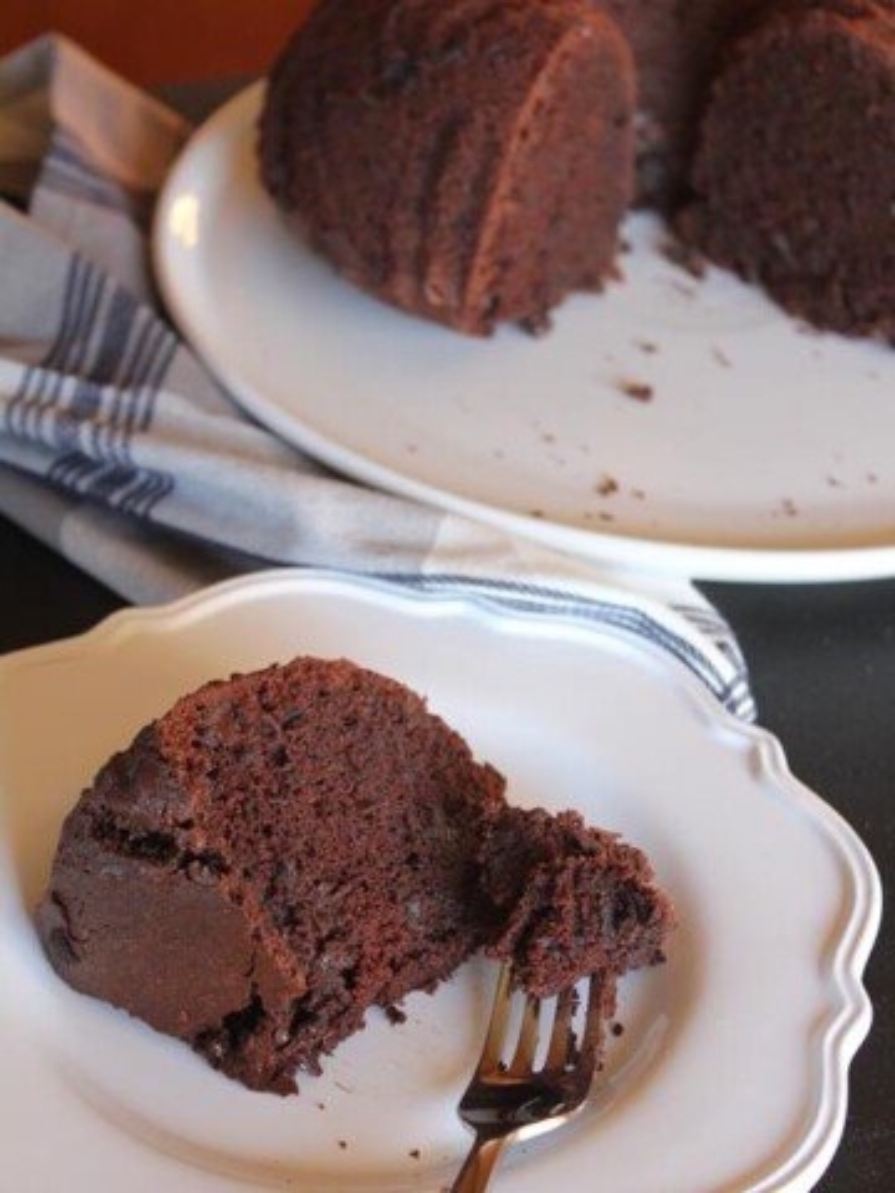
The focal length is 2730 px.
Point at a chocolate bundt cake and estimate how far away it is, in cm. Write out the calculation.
Pixel: (321, 873)
Endpoints: (53, 868), (650, 873)
Size in the image = sqrt((650 - 53)**2 + (873 - 868)**2) = 597 px
Actual size ~ 11.9 cm
Distance from the camera = focal length * actual size / size in the image = 2730 * 11.9 / 597 = 54.4 cm
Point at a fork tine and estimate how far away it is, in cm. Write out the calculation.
Pixel: (498, 1022)
Endpoints: (483, 1072), (508, 965)
Size in the image = sqrt((508 - 483)**2 + (1072 - 965)**2) = 110 px
Actual size ~ 2.2 cm
Distance from the camera = focal length * actual size / size in the image = 2730 * 2.2 / 110 = 54.6 cm
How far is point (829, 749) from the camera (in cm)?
64.3
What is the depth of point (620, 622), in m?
0.635
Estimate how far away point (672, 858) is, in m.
0.575
